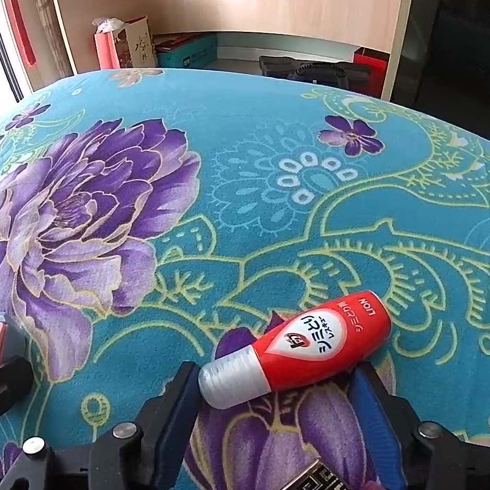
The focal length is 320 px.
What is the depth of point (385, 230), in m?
0.155
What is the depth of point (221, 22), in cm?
100.2
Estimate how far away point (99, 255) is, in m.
0.151
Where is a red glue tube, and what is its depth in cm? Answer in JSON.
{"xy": [323, 341], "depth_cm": 11.0}
